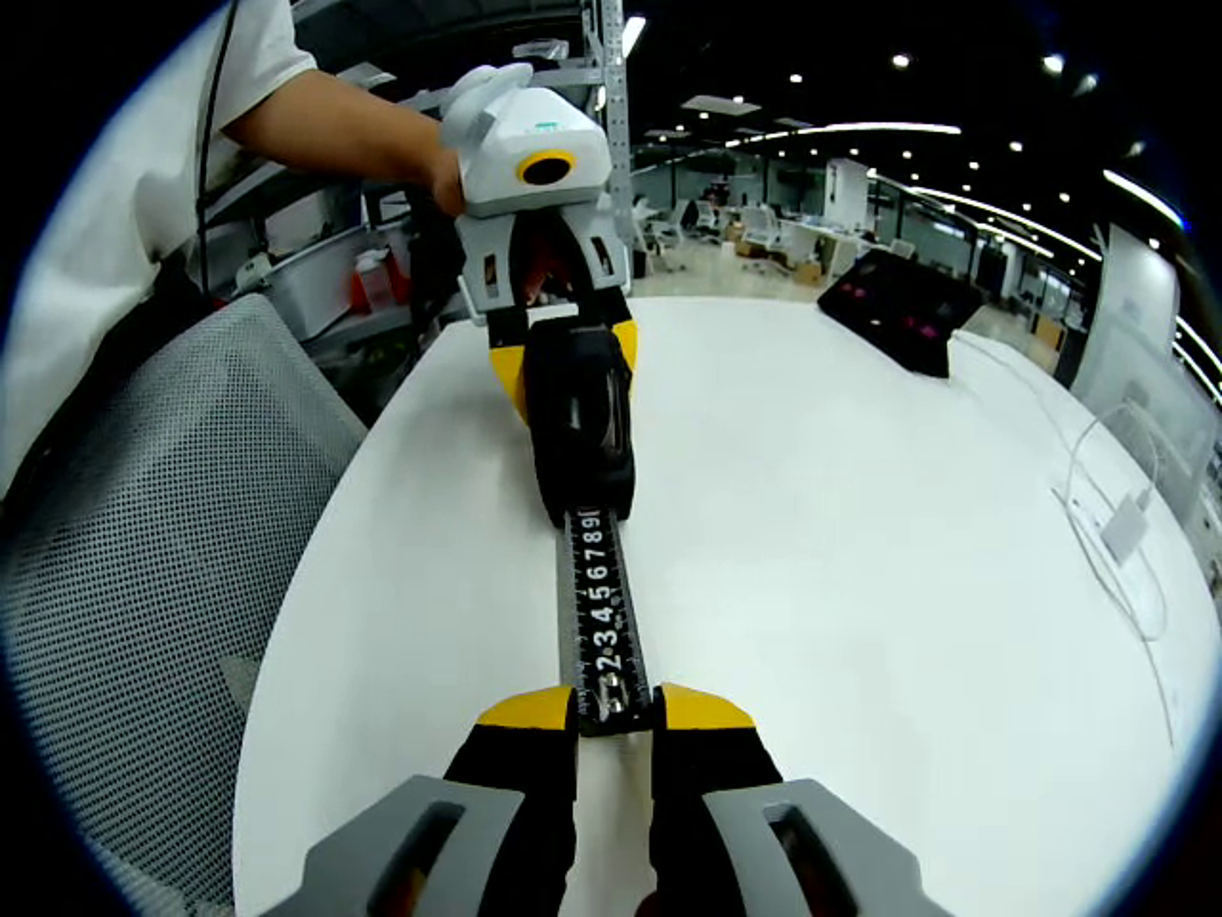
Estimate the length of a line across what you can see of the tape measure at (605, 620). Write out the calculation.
Actual size ≈ 2.2 cm
Endpoints: (569, 625), (633, 617)
Apparent size = sqrt((633 - 569)^2 + (625 - 617)^2) = 64 px
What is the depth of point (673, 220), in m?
4.573
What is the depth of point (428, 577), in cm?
16.6
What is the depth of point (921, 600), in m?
0.143
